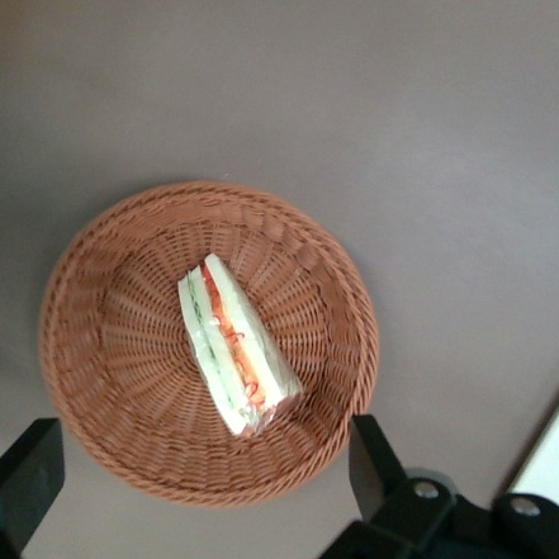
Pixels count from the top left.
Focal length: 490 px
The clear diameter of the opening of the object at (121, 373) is 27.4 centimetres.
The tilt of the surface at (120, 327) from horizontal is 1°.
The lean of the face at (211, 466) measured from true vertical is 33°.
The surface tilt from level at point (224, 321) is 42°.
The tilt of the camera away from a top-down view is 12°.
